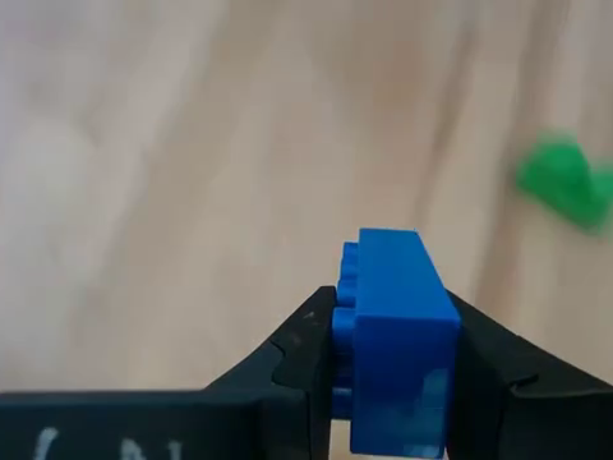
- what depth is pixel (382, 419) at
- That's 7.7 centimetres.
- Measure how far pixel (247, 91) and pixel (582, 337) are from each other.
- Somewhere around 28.2 centimetres.
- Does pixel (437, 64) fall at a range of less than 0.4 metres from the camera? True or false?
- True.
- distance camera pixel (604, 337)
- Pixel (604, 337) sits about 24.3 centimetres away.
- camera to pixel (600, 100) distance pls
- 28.7 centimetres, roughly.
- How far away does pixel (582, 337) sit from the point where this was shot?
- Its depth is about 24.4 centimetres.
